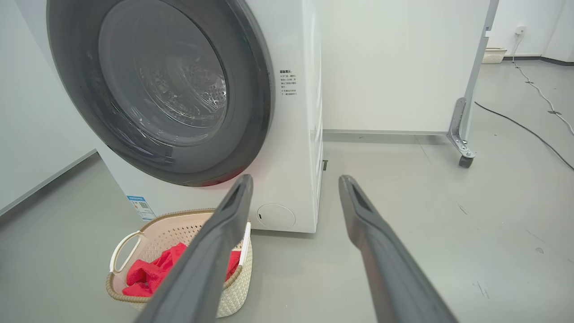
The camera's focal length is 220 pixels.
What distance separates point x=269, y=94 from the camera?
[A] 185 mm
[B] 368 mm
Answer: [B] 368 mm
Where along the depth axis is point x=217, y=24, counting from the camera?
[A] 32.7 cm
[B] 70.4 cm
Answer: [A] 32.7 cm
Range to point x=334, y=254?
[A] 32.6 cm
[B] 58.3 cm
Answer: [B] 58.3 cm
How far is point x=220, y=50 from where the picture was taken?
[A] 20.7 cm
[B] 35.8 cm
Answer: [B] 35.8 cm
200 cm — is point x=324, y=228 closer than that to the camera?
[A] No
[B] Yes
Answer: [B] Yes
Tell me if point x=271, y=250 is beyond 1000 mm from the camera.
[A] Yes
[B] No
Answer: [B] No
